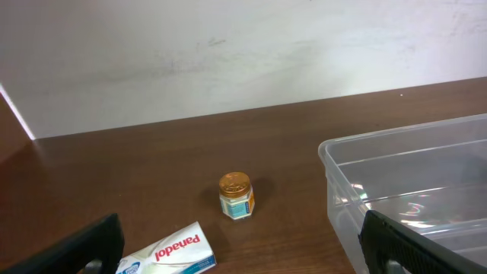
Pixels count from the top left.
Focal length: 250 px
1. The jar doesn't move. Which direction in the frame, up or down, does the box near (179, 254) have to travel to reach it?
up
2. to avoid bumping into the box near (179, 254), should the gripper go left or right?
right
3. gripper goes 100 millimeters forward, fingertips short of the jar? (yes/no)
Yes
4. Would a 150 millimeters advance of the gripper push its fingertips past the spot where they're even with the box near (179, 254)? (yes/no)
Yes
